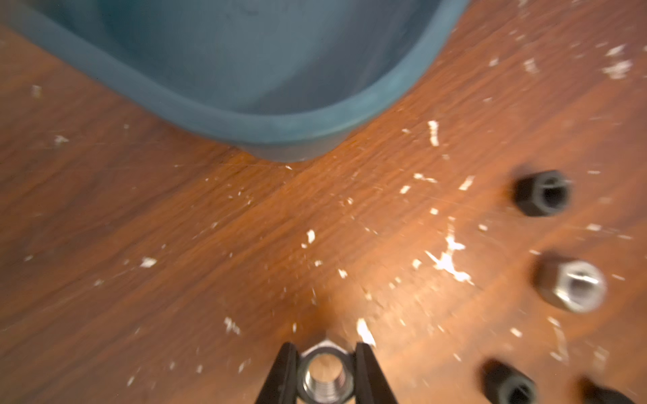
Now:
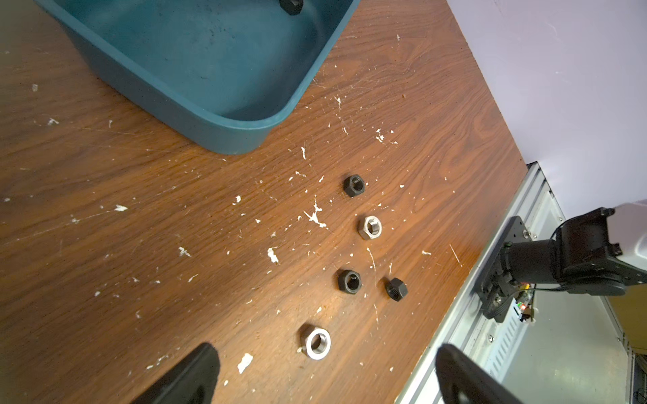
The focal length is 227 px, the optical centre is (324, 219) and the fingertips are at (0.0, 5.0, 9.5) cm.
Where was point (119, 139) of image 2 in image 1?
[139, 154]
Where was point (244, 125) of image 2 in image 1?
[295, 126]
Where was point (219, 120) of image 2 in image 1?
[240, 127]
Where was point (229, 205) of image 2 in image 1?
[297, 249]
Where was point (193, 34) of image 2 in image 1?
out of view
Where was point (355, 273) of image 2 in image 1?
[524, 380]
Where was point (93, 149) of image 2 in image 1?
[110, 174]
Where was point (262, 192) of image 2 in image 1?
[351, 221]
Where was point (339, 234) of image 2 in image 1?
[493, 293]
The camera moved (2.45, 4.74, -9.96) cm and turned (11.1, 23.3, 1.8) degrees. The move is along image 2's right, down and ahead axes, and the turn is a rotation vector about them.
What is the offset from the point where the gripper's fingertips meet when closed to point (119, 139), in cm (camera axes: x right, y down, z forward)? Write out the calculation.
In image 1: (139, 154)
Lens distortion: small
With the camera's turn undone = (139, 154) rotated by (-11.1, -23.3, -1.8) degrees = (-94, 185)
Shift in x = -94 − 119 = -213 px
Pixels from centre = -94 − 324 = -418 px
Depth = (focal length × move right − pixels from centre × move ahead) / shift = (227 × 2.45 − (-418) × (-9.96)) / (-213) = (556.15 − 4163.28) / (-213) = -3607.13 / (-213) = 16.9 cm
Right of the camera ≈ -15.2 cm
Down from the camera ≈ -5.6 cm
From the fingertips = (right, down, depth) − fingertips = (-15.2, -5.6, 16.9) − (0.0, 5.0, 9.5) = (-15.2, -10.6, 7.4) cm
Between the fingers? no
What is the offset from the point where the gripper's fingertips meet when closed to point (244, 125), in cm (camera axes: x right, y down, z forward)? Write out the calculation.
In image 1: (295, 126)
Lens distortion: small
With the camera's turn undone = (295, 126) rotated by (-11.1, -23.3, -1.8) degrees = (192, 168)
Shift in x = 192 − 244 = -52 px
Pixels from centre = 192 − 324 = -132 px
Depth = (focal length × move right − pixels from centre × move ahead) / shift = (227 × 2.45 − (-132) × (-9.96)) / (-52) = (556.15 − 1314.72) / (-52) = -758.57 / (-52) = 14.6 cm
Right of the camera ≈ -5.1 cm
Down from the camera ≈ -5.6 cm
From the fingertips = (right, down, depth) − fingertips = (-5.1, -5.6, 14.6) − (0.0, 5.0, 9.5) = (-5.1, -10.6, 5.1) cm
Between the fingers? no
